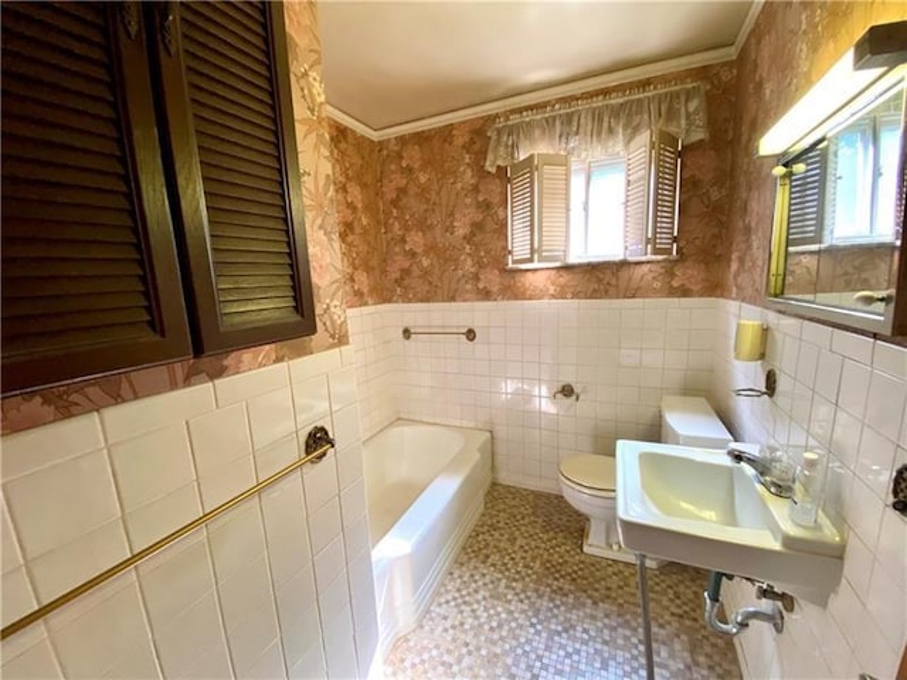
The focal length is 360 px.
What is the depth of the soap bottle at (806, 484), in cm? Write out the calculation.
Opposite edges: (812, 450), (803, 526)
Real span ≈ 18.6 cm
Span in pixels = √((812 − 803)² + (526 − 450)²) = 77 px
Distance from the camera = focal length × real span ÷ span in pixels = 360 × 18.6 ÷ 77 = 87.0 cm
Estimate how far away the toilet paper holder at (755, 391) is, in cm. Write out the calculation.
Opposite edges: (735, 395), (775, 370)
Real span ≈ 15.7 cm
Span in pixels = √((775 − 735)² + (395 − 370)²) = 47 px
Distance from the camera = focal length × real span ÷ span in pixels = 360 × 15.7 ÷ 47 = 120.3 cm
